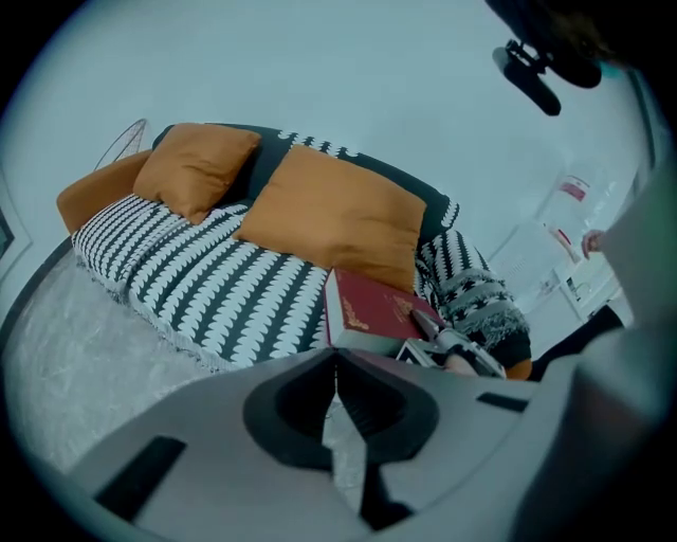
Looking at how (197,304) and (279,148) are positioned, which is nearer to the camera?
(197,304)

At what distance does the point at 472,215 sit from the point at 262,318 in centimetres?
86.9

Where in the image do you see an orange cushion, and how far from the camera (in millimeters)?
(333, 218), 373 millimeters

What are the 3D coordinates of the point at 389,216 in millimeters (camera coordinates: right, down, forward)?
(143, -151, 414)

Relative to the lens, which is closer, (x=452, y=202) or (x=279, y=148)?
(x=279, y=148)

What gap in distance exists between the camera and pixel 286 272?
35.3cm

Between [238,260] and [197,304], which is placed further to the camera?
[238,260]

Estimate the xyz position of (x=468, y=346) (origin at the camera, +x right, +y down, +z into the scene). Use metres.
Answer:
(0.154, 0.089, 0.148)

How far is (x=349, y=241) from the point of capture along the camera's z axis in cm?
36.1

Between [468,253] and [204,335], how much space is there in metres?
0.73

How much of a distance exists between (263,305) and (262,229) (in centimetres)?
18.7

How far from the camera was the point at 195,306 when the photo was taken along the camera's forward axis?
0.784ft

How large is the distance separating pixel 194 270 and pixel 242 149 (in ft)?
1.36

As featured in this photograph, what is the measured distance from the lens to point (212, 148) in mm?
344

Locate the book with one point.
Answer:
[364,311]

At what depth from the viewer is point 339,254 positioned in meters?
0.36

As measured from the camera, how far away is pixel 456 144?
16.56 inches

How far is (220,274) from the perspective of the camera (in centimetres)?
29.6

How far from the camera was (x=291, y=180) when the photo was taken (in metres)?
0.38
